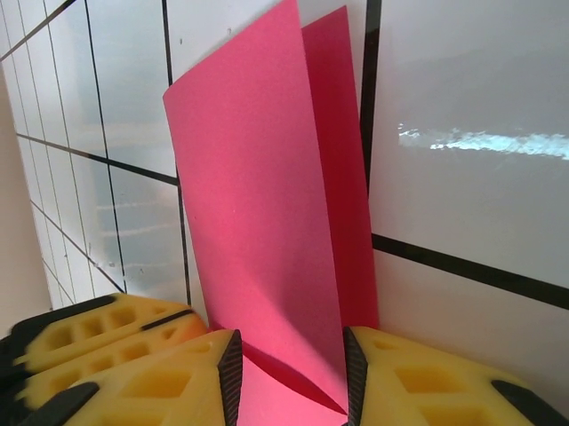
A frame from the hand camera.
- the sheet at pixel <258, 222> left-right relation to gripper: left
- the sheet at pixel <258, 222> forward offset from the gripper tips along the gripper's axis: 41mm
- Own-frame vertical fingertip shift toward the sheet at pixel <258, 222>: up
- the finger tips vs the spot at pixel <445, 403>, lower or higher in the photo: higher
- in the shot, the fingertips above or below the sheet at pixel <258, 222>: below
